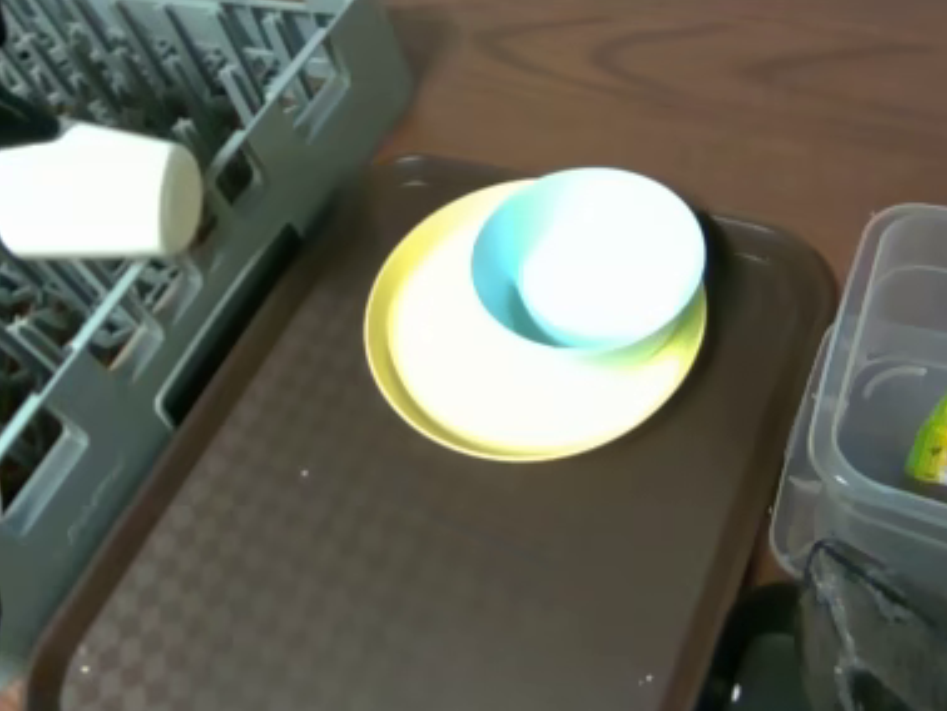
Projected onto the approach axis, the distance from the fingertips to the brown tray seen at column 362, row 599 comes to 9 inches.
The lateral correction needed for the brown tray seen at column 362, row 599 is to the left.
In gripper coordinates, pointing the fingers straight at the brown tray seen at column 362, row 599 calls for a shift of 1 inch left and 9 inches down.
